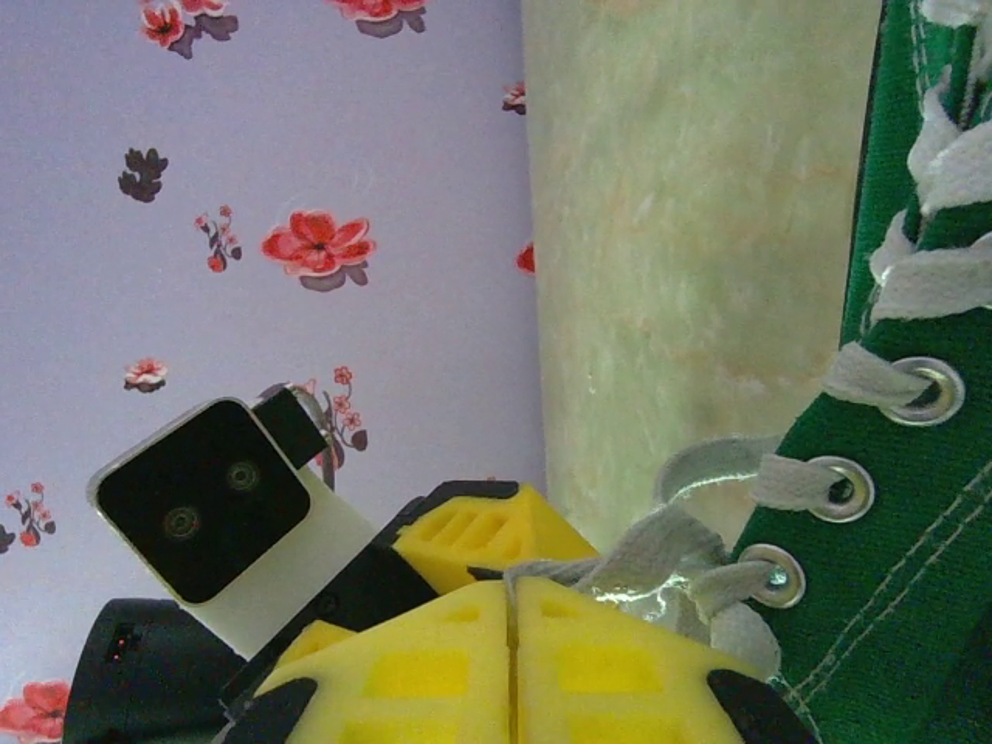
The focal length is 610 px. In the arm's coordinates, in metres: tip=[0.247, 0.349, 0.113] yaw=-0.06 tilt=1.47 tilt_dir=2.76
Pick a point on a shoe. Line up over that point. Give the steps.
Shoe: pixel (907, 512)
Going straight down, the gripper lands at: (636, 599)
Offset right in the picture ≈ 0.016 m
Offset up in the picture ≈ 0.018 m
Picture right, in the arm's axes = (cos(yaw), sin(yaw)) = (cos(-0.06), sin(-0.06)) = (0.998, -0.060)
Picture up, in the arm's axes = (-sin(yaw), cos(yaw)) = (0.060, 0.998)
Move = offset right · picture right + offset up · picture up = 0.016 · (0.998, -0.060) + 0.018 · (0.060, 0.998) = (0.017, 0.017) m
New position = tip + move = (0.247, 0.349) + (0.017, 0.017) = (0.264, 0.366) m
Length of the move = √(0.017² + 0.017²) = 0.024 m
Lined up before the move (within 0.02 m)? 0.024 ≥ 0.02, so no
